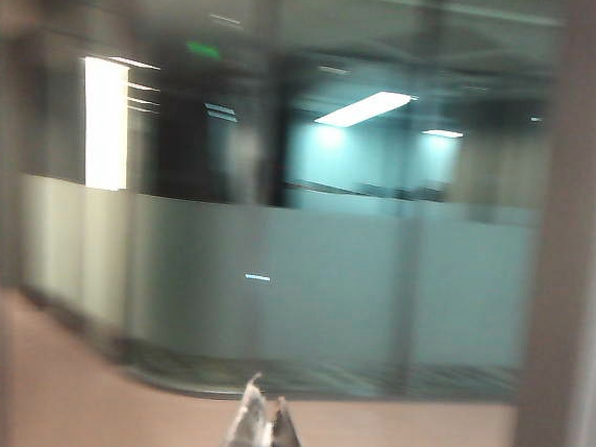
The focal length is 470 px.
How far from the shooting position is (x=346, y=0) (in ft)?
8.62

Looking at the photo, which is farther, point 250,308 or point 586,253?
point 250,308

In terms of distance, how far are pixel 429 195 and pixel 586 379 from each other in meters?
2.71

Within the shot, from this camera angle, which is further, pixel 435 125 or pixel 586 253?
pixel 435 125

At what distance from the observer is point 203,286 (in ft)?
7.67

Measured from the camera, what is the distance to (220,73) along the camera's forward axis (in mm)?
2696

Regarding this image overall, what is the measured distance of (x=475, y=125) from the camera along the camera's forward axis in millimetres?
2982

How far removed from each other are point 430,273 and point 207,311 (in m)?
1.11

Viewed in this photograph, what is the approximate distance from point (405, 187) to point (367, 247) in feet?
2.96

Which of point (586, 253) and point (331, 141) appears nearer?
point (586, 253)

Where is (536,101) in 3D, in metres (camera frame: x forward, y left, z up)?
(2.802, -1.417, 0.726)

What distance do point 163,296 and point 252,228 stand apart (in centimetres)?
56.9

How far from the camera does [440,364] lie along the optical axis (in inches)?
91.88

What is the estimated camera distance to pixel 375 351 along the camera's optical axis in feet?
7.65

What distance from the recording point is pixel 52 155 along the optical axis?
115.10 inches

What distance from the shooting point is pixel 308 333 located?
2.33m

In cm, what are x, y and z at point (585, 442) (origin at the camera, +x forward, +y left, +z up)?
(43.2, -26.8, -20.4)
